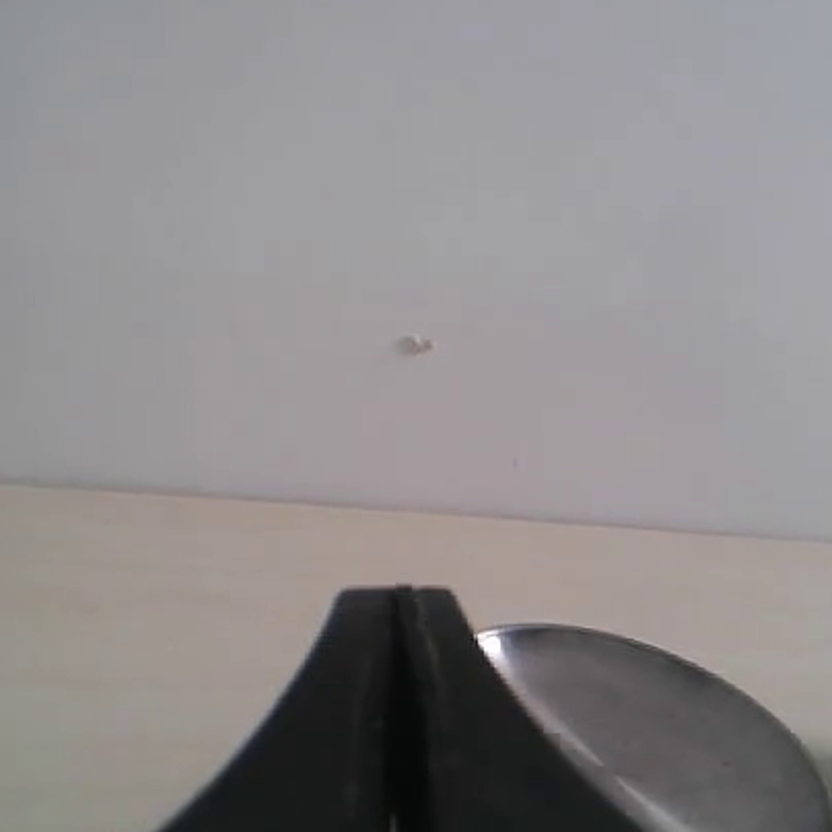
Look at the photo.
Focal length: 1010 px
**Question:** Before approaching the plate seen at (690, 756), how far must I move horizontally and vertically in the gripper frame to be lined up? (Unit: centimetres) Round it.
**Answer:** Right: 15 centimetres, down: 28 centimetres

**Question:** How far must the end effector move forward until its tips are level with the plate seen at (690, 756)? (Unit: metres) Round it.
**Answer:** 0.31 metres

